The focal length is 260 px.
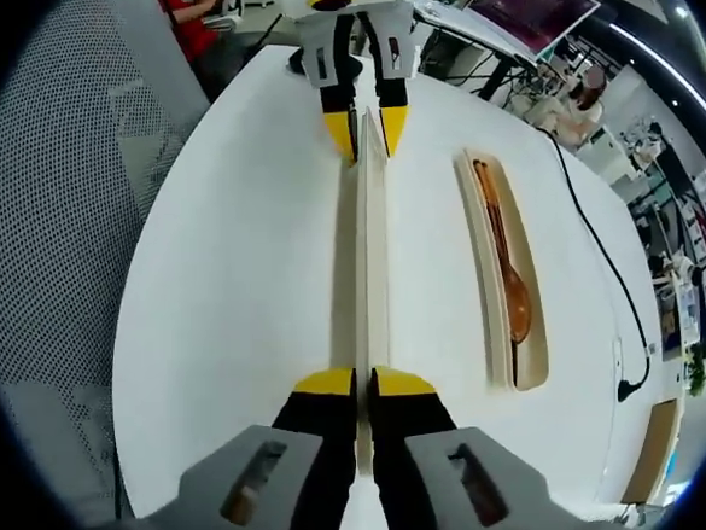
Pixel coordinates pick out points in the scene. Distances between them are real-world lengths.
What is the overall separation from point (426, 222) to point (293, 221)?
0.106 meters

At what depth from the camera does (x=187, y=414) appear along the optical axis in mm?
111

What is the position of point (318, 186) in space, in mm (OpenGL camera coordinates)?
(-28, 61, -191)

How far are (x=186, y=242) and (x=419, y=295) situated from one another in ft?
0.557

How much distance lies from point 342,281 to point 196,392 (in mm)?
121

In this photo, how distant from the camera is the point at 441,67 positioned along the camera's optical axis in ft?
5.657

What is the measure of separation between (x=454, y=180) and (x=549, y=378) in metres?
0.222

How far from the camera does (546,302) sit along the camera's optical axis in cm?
20.3

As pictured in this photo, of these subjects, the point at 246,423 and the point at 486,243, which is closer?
the point at 246,423

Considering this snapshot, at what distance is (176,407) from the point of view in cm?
11.1

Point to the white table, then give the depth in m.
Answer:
(238, 275), 0.152 m

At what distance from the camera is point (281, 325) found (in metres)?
0.147

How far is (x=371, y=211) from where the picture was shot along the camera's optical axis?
0.151 meters

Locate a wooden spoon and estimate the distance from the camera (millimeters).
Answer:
[509, 275], 185 millimeters

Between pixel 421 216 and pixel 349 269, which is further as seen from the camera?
pixel 421 216

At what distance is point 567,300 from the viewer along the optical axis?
0.213 m

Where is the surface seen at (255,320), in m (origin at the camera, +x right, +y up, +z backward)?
(-0.060, -0.034, -0.145)

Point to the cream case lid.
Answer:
(371, 262)

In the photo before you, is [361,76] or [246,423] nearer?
[246,423]

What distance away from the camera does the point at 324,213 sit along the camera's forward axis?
183mm
